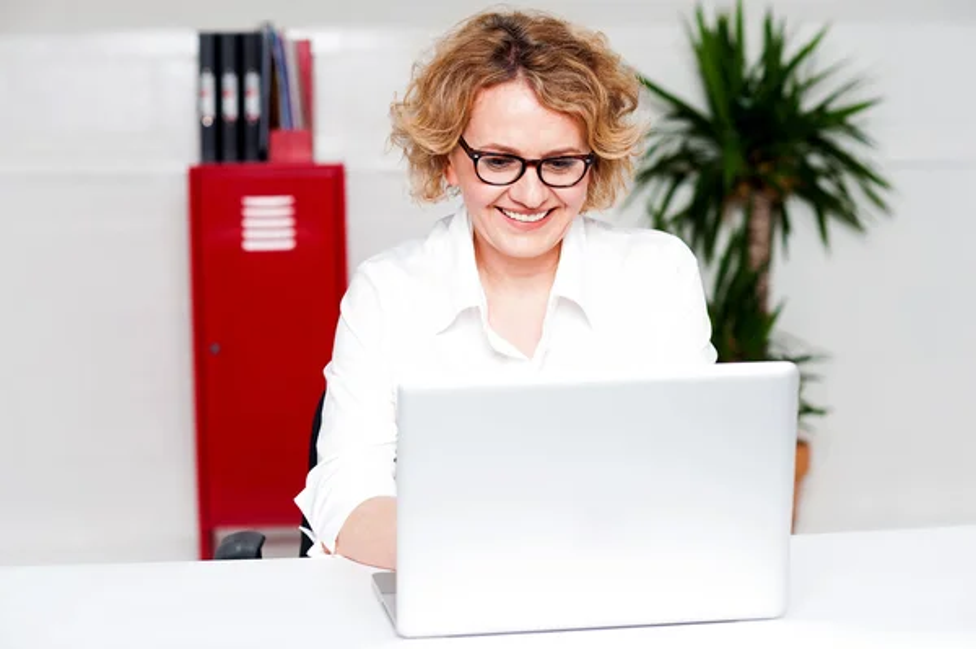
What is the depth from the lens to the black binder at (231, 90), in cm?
387.7
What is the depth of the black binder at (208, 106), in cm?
388.1
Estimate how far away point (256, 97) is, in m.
3.857
